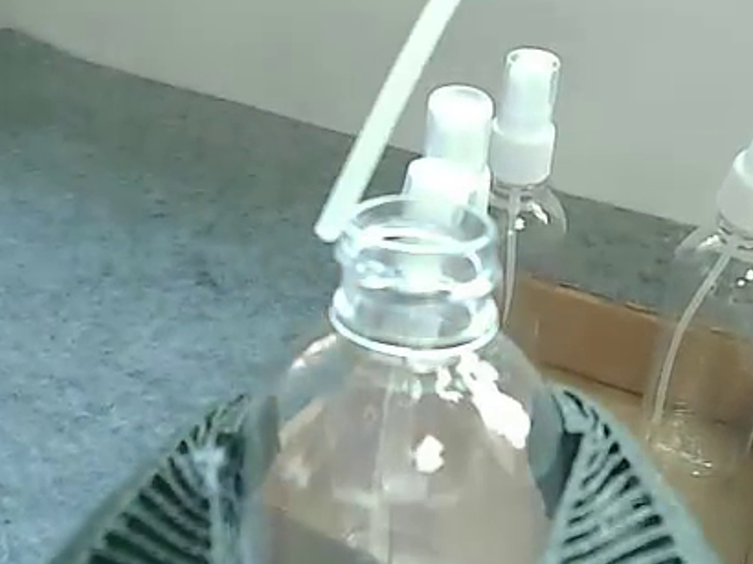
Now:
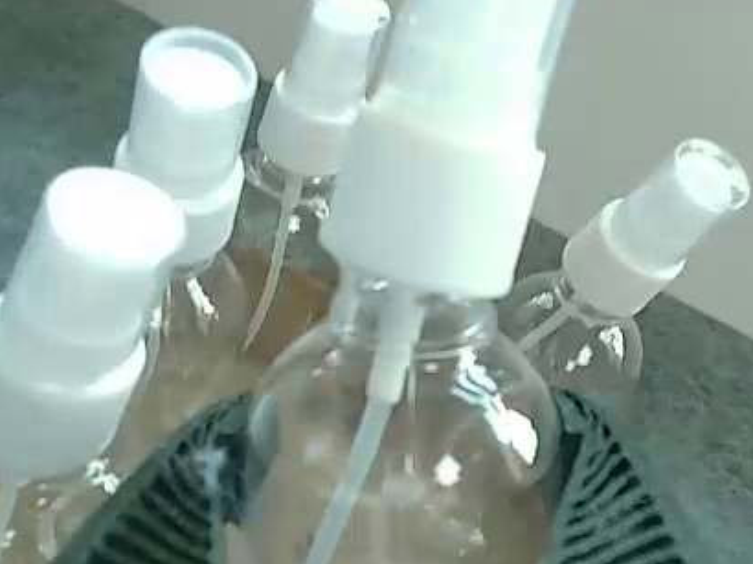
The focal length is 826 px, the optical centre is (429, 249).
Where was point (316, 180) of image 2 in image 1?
[529, 189]
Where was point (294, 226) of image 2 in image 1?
[520, 226]
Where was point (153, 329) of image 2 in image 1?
hidden
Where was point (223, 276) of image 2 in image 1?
hidden
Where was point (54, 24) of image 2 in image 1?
[302, 160]
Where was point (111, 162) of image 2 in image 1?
hidden
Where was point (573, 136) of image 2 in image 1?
[727, 151]
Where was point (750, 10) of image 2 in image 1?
out of view
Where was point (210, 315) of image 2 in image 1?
hidden
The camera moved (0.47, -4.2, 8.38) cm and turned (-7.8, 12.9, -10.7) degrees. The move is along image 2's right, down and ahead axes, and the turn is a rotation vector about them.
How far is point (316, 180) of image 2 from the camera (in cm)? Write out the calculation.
Same point in image 1: (529, 189)
Lens distortion: small
Corrected for the turn = (529, 189) rotated by (7.8, -12.9, 10.7) degrees = (363, 77)
Parallax in y = 77 - 180 = -103 px
Pixels from centre = 77 - 249 = -172 px
Depth = (focal length * move down - pixels from centre * move ahead) / parallax = (826 * (-4.2) - (-172) * 8.38) / (-103) = (-3469.2 - (-1441.36)) / (-103) = -2027.84 / (-103) = 19.7 cm
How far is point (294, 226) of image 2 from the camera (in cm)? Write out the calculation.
Same point in image 1: (520, 226)
Lens distortion: small
Corrected for the turn = (520, 226) rotated by (7.8, -12.9, 10.7) degrees = (347, 113)
Parallax in y = 113 - 226 = -113 px
Pixels from centre = 113 - 249 = -136 px
Depth = (focal length * move down - pixels from centre * move ahead) / parallax = (826 * (-4.2) - (-136) * 8.38) / (-113) = (-3469.2 - (-1139.68)) / (-113) = -2329.52 / (-113) = 20.6 cm
